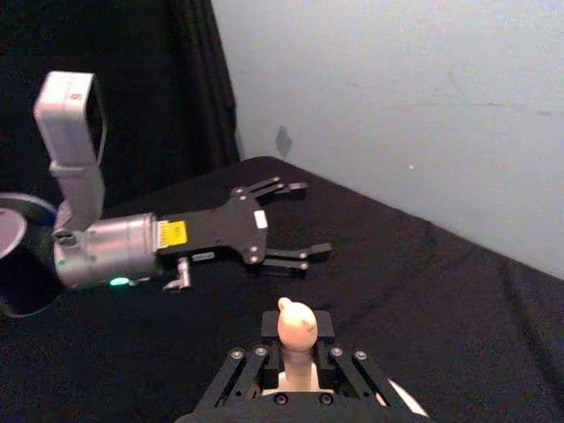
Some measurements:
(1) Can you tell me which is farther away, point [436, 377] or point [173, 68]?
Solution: Point [173, 68].
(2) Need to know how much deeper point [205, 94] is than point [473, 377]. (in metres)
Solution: Approximately 0.544 meters.
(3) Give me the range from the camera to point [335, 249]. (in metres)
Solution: Approximately 0.478 meters.
